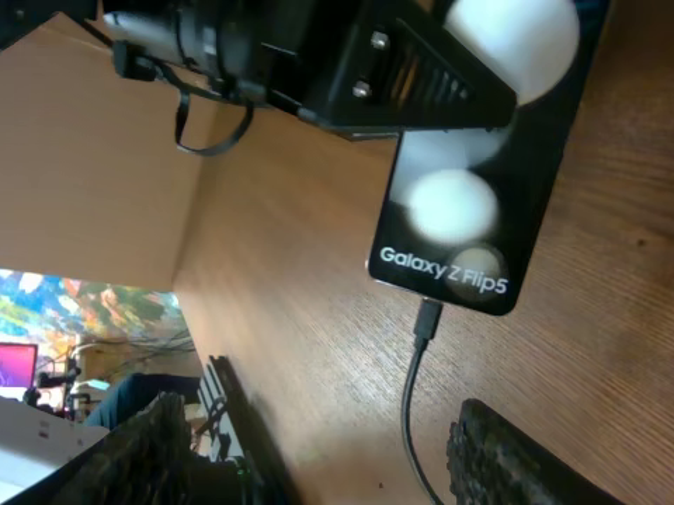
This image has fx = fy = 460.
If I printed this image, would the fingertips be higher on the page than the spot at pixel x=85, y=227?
No.
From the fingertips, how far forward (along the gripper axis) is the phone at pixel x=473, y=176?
About 12.6 cm.
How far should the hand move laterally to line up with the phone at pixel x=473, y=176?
Right: 6.5 cm.
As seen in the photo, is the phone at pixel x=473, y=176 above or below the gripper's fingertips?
Above.
